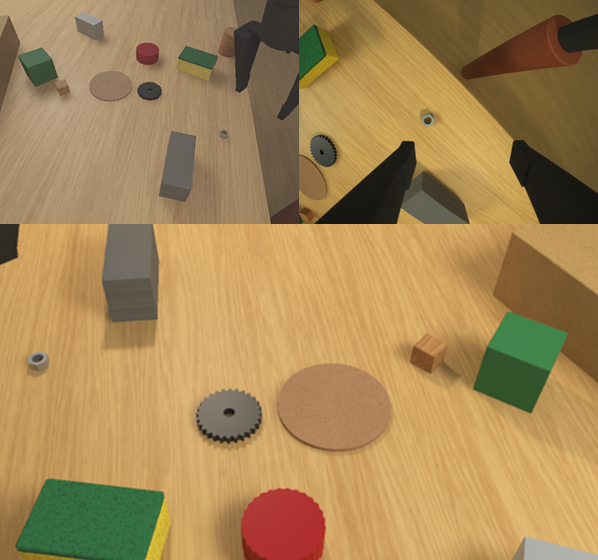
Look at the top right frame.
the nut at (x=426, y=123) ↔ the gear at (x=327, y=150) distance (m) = 0.170
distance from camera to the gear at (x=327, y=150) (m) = 0.218
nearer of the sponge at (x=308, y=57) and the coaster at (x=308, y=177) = sponge
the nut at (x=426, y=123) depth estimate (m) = 0.226
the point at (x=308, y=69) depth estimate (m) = 0.167
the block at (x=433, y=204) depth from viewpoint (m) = 0.199
